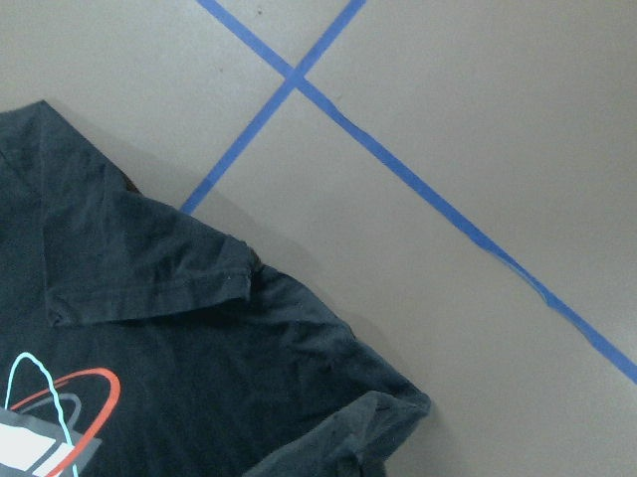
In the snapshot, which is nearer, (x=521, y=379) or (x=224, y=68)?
(x=521, y=379)

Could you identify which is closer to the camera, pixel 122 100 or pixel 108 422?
pixel 108 422

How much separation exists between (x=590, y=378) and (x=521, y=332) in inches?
2.26

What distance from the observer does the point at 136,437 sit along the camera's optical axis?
360mm

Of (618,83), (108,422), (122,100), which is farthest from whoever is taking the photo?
(122,100)

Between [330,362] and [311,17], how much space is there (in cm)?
27.0

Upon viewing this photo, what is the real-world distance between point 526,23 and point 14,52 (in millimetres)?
429

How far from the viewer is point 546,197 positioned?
1.106 ft

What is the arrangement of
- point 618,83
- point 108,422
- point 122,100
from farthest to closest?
point 122,100, point 108,422, point 618,83

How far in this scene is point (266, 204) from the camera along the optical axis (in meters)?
0.369

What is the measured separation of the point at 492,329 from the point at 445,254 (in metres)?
0.065

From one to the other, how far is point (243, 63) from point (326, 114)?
0.082 metres

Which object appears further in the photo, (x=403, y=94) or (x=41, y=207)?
(x=41, y=207)

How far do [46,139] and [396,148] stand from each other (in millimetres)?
293

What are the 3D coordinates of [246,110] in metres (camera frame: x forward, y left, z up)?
(0.373, 0.059, 0.102)

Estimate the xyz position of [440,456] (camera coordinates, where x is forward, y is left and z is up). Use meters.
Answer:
(0.346, -0.091, -0.166)

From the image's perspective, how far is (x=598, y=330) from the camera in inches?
13.04

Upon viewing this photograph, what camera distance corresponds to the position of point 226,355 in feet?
1.168

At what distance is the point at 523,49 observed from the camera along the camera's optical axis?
0.341 metres

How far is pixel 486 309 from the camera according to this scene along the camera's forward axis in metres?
0.343

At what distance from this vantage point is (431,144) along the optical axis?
1.148 feet

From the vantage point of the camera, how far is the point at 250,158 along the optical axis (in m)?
0.372

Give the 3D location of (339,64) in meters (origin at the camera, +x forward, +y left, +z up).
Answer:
(0.361, -0.016, 0.136)
